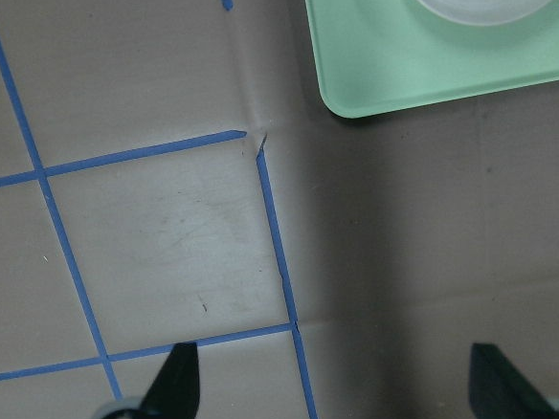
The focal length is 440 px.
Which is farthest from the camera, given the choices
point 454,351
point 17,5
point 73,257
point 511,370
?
point 454,351

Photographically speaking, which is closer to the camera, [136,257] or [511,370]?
[511,370]

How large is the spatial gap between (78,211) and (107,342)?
16.4 cm

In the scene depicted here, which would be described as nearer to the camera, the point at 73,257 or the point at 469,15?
the point at 469,15

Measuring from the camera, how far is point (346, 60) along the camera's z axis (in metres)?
0.454

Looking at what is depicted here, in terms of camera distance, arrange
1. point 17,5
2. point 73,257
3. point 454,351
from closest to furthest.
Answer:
point 17,5 → point 73,257 → point 454,351

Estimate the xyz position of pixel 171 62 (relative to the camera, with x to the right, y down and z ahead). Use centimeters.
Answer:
(-11.0, -15.1, 45.7)

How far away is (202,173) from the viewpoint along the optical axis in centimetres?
48.5

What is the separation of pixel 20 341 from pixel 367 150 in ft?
1.531

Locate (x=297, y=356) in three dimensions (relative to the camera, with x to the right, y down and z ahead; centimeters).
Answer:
(2.2, 18.0, 54.3)

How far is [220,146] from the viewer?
1.569 feet

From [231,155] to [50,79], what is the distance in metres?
0.199

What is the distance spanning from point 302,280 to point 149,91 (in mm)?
268

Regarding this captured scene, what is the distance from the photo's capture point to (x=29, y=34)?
449mm

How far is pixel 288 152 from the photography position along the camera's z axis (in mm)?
480

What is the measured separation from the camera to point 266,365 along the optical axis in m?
0.546

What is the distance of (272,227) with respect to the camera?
0.501 meters

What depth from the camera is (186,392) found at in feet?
0.438

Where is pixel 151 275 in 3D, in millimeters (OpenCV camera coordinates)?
(-147, 77, 515)

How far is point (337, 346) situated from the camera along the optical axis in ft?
1.772

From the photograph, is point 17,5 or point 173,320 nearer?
point 17,5

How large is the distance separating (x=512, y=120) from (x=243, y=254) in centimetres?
33.1

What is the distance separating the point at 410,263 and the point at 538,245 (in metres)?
0.151
